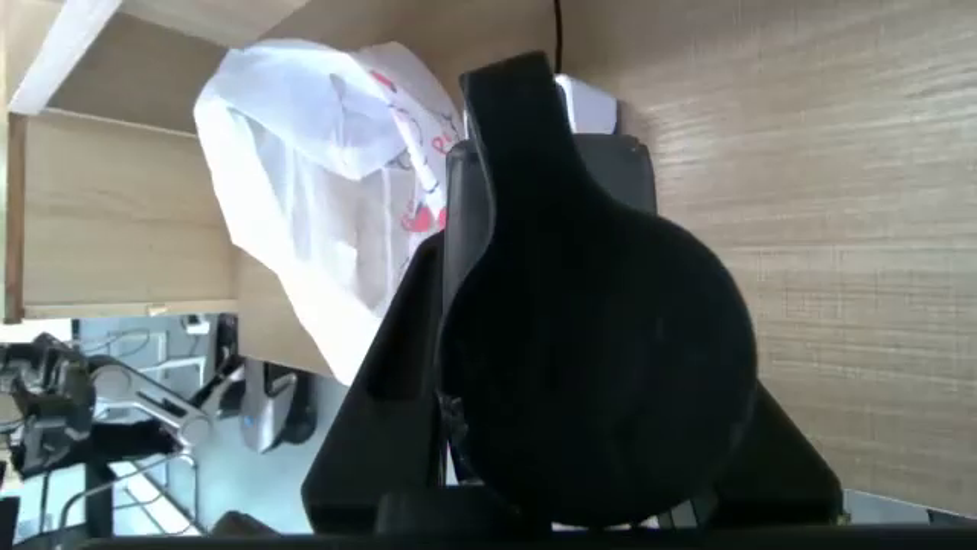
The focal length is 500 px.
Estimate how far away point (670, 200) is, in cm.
33.5
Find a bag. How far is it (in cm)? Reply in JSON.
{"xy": [330, 122], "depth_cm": 51.3}
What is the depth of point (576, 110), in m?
0.315
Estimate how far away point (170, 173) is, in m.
0.729
